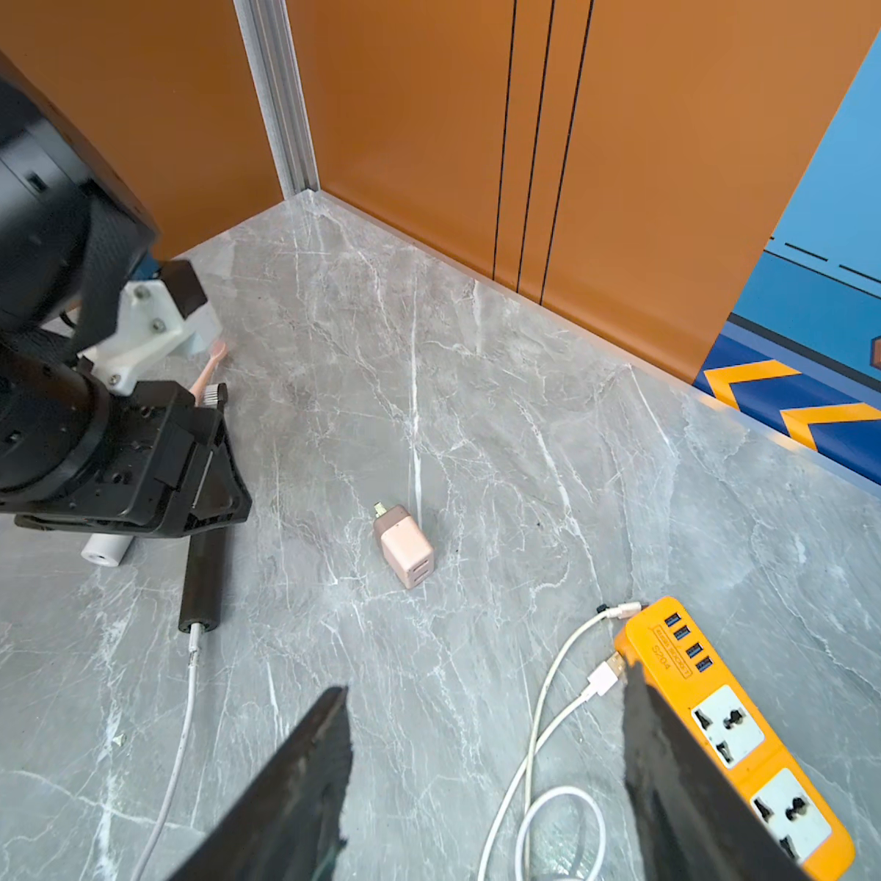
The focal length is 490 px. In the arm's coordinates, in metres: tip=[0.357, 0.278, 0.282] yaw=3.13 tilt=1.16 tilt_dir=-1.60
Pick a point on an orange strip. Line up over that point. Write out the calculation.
Orange strip: pixel (739, 731)
Spot straight below the gripper: (467, 820)
Gap right in the picture ≈ 0.170 m
Gap up in the picture ≈ 0.043 m
Picture right, in the arm's axes = (cos(yaw), sin(yaw)) = (cos(3.13), sin(3.13)) = (-1.000, 0.012)
Picture up, in the arm's axes = (-sin(yaw), cos(yaw)) = (-0.012, -1.000)
Move = gap right × picture right + gap up × picture up = 0.170 × (-1.000, 0.012) + 0.043 × (-0.012, -1.000) = (-0.171, -0.041) m
New position = tip + move = (0.357, 0.278) + (-0.171, -0.041) = (0.186, 0.237) m
Length of the move = √((-0.171)² + (-0.041)²) = 0.176 m
Already lined up (within 0.02 m)? 0.176 ≥ 0.02, so no
